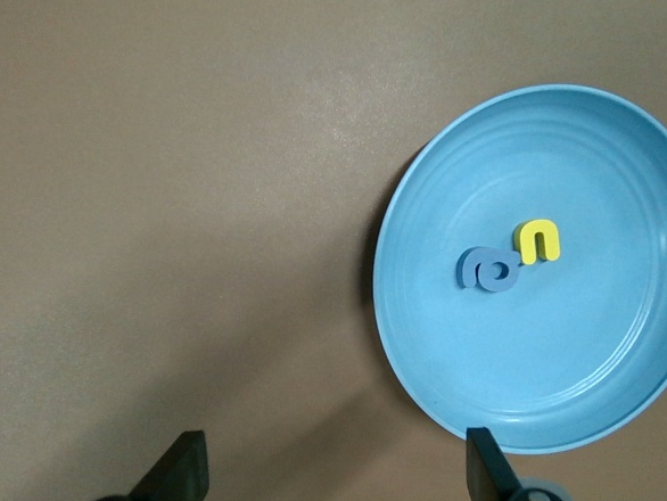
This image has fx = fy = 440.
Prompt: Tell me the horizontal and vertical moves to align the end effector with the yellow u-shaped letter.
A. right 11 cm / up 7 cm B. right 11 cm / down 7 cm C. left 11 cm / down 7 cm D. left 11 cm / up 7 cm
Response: A

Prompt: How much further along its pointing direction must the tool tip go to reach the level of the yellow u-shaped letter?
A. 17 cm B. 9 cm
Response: B

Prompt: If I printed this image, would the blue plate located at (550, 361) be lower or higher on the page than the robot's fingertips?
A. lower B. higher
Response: B

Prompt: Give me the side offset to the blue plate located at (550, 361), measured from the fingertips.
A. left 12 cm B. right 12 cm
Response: B

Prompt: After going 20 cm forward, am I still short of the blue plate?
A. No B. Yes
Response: A

